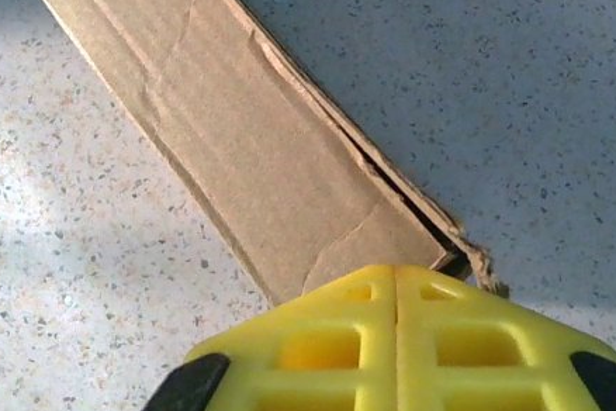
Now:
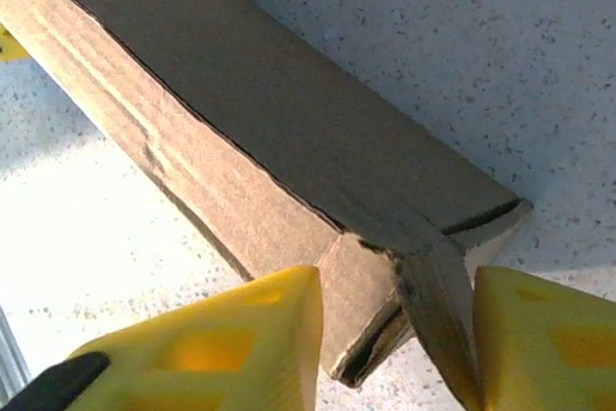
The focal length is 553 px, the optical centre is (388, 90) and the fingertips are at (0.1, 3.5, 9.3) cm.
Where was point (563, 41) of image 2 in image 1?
[495, 59]
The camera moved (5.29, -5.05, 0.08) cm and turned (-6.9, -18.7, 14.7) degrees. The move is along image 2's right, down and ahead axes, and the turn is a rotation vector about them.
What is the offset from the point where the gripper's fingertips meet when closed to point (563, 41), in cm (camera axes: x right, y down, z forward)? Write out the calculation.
In image 1: (495, 59)
Lens distortion: small
Without the rotation = (495, 59) rotated by (6.9, 18.7, -14.7) degrees = (682, -72)
Parallax in x = 682 - 563 = 119 px
Pixels from centre = 682 - 388 = 294 px
Depth = (focal length · move right - pixels from centre · move ahead) / parallax = (553 · 5.29 - 294 · 0.08) / 119 = (2925.37 - 23.52) / 119 = 2901.85 / 119 = 24.4 cm
Right of the camera = (x - centre x) · depth / focal length = (563 - 388) · 24.4 / 553 = 7.7 cm
Down from the camera = (y - centre y) · depth / focal length = (41 - 90) · 24.4 / 553 = -2.2 cm
From the fingertips = (right, down, depth) - fingertips = (7.7, -2.2, 24.4) - (0.1, 3.5, 9.3) = (7.6, -5.7, 15.1) cm
Between the fingers? no
